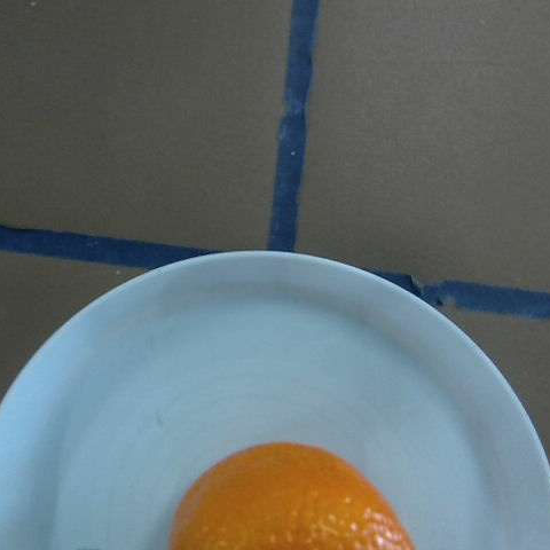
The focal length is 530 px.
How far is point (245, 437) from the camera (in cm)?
18.4
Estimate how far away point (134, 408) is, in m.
0.185
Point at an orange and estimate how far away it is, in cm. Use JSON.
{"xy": [275, 495], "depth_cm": 14.8}
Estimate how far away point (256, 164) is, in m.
0.192
